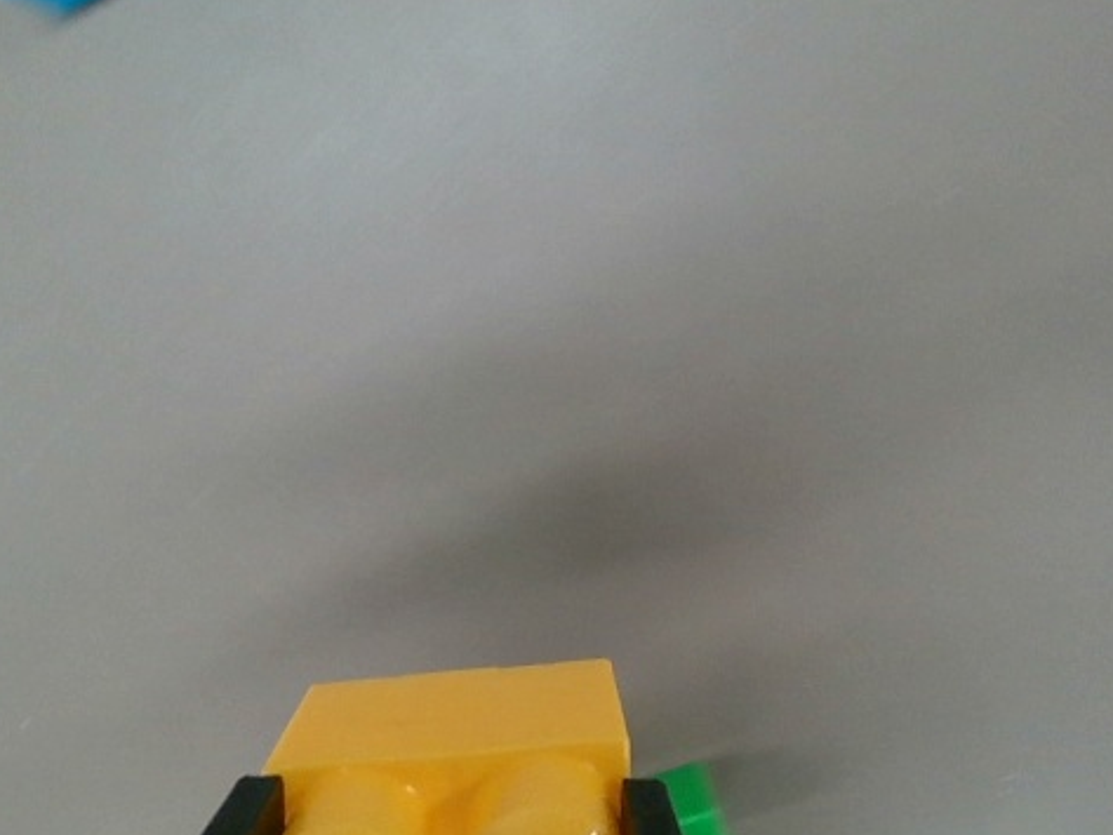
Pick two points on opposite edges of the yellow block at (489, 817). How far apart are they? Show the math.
True size ≈ 5.3 cm
Endpoints: (285, 833), (618, 807)
Size in pixels = √((618 - 285)² + (833 - 807)²) = 334 px
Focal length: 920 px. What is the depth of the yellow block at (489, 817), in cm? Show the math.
Depth = focal length · true size / size in pixels = 920 · 5.3 / 334 = 14.6 cm
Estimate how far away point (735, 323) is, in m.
0.37
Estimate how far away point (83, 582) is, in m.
0.40
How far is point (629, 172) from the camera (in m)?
0.35
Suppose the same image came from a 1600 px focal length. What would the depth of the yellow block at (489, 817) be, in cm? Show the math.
Depth = focal length · true size / size in pixels = 1600 · 5.3 / 334 = 25.4 cm
